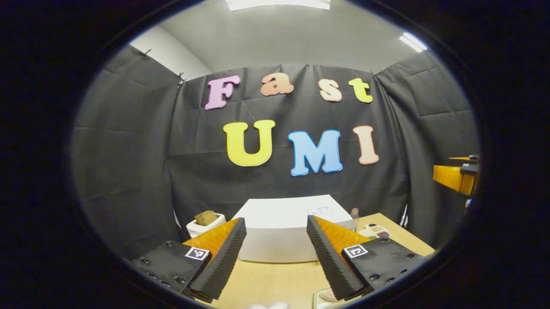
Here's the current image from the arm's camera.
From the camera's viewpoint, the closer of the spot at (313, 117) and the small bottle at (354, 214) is the small bottle at (354, 214).
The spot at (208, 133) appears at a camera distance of 86.7 cm.
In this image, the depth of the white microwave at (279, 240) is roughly 39.3 cm.
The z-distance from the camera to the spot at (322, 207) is 51.7 cm.
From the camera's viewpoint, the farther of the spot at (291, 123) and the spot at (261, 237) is the spot at (291, 123).
